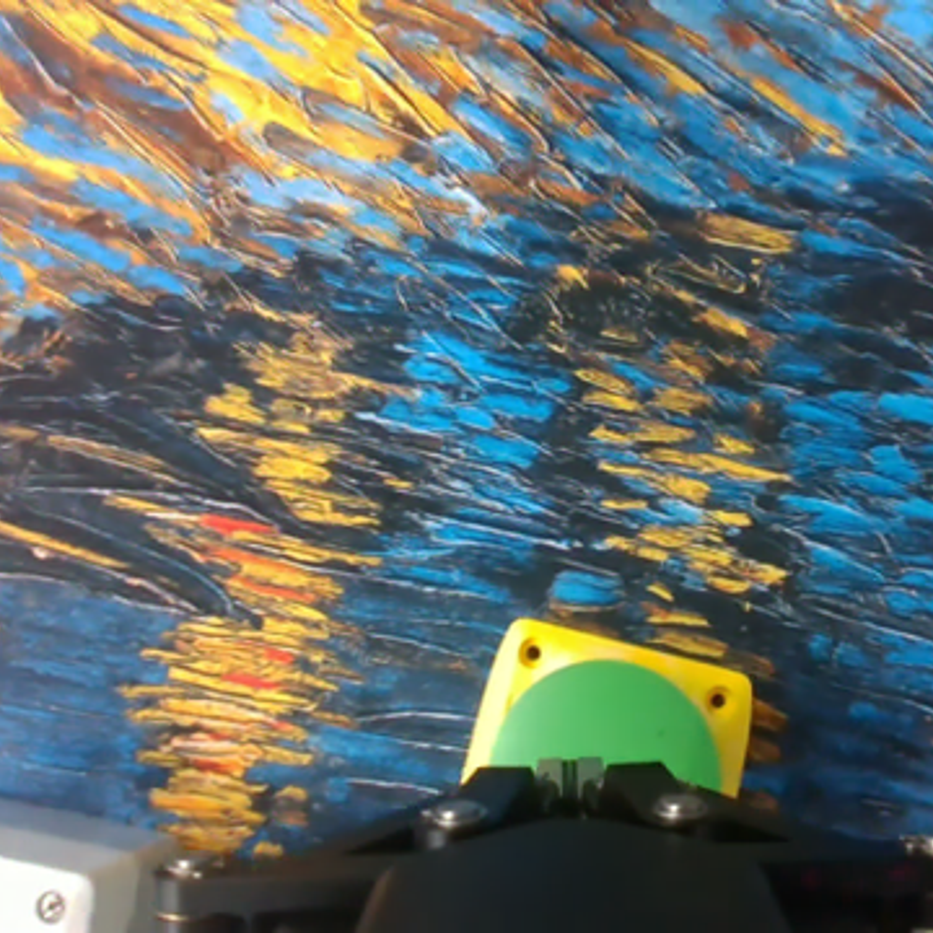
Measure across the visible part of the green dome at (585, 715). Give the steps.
Actual span ≈ 5.1 cm
Edges: (514, 708), (710, 729)
Span in pixels = √((710 - 514)² + (729 - 708)²) = 197 px
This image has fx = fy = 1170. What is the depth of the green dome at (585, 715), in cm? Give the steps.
Depth = focal length × actual span / span in pixels = 1170 × 5.1 / 197 = 30.3 cm
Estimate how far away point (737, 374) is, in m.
0.402
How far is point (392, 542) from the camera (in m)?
0.391
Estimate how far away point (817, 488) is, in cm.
39.6
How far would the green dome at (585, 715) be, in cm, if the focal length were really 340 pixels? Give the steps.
Depth = focal length × actual span / span in pixels = 340 × 5.1 / 197 = 8.8 cm
